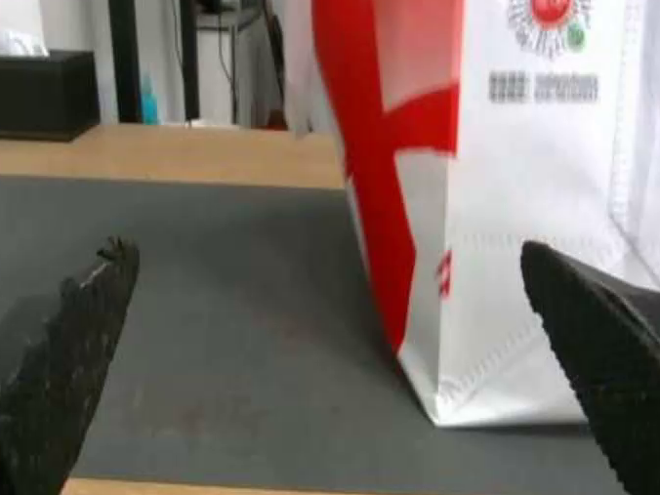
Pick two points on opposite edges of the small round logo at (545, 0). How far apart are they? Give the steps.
Actual span: about 4.4 cm
Edges: (508, 0), (593, 0)
Apparent span = 593 - 508 = 85 px
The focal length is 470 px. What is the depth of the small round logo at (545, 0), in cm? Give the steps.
Distance from the camera = focal length * actual span / apparent span = 470 * 4.4 / 85 = 24.3 cm
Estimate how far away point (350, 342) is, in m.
0.374
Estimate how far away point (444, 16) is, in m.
0.264
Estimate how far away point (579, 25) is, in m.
0.252
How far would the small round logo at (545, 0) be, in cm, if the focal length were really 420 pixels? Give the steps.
Distance from the camera = focal length * actual span / apparent span = 420 * 4.4 / 85 = 21.7 cm
